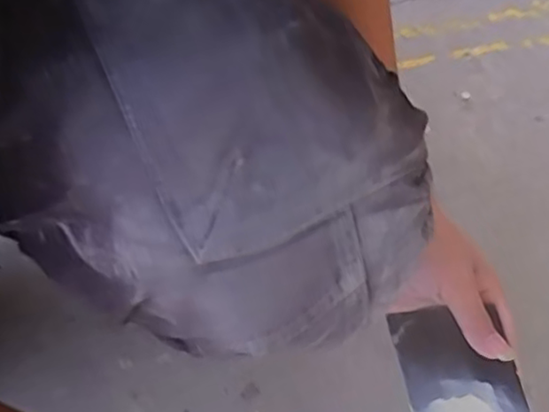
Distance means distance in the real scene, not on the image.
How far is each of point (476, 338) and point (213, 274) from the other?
0.214 metres

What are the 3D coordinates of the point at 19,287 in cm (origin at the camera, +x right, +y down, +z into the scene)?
(-22.5, 8.0, 69.4)

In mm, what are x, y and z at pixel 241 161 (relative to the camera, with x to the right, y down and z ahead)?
(-9, -15, 244)

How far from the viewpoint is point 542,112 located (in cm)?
68.9

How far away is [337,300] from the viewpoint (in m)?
0.266

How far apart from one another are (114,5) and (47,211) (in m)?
0.086

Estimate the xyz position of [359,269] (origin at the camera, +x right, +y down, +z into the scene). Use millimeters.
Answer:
(35, 26, 267)

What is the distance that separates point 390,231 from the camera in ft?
0.891

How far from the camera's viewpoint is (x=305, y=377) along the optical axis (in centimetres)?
58.1

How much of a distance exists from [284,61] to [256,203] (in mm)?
59

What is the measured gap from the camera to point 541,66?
72.0cm

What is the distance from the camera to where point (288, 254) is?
247 mm

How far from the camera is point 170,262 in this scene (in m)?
0.250

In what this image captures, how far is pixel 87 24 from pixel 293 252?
0.124 m

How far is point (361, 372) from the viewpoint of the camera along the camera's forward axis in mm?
572

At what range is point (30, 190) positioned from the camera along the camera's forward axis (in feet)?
1.040

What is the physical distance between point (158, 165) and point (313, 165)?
2.09 inches

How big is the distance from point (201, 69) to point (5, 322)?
0.485 meters
